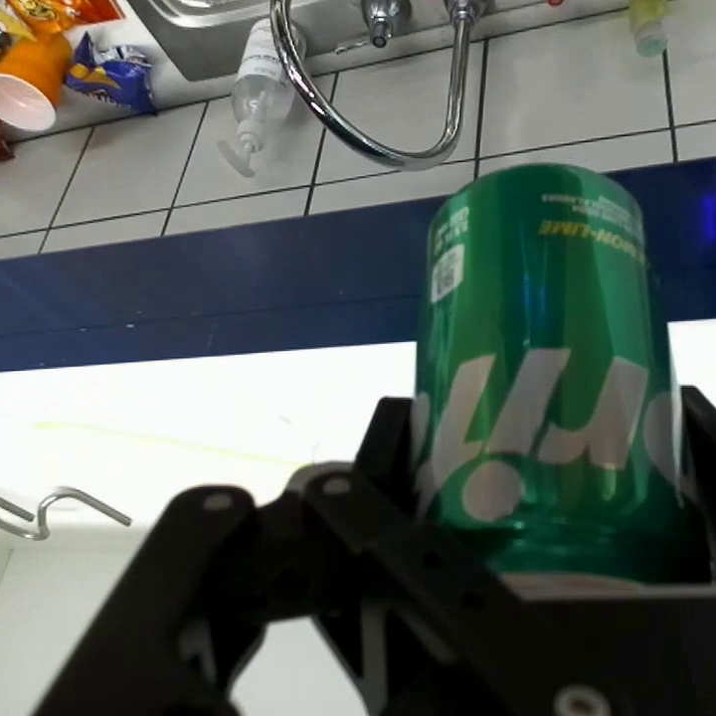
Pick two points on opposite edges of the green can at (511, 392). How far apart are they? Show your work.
Physical size ≈ 5.1 cm
Edge pixels: (412, 412), (671, 362)
Apparent size = sqrt((671 - 412)^2 + (412 - 362)^2) = 264 px
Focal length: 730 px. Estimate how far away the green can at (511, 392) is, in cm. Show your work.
Distance = focal length * physical size / apparent size = 730 * 5.1 / 264 = 14.1 cm
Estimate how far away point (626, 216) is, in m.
0.159
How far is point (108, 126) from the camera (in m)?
1.126
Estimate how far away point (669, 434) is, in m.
0.133
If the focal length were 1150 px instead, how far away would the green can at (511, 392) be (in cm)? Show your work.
Distance = focal length * physical size / apparent size = 1150 * 5.1 / 264 = 22.2 cm
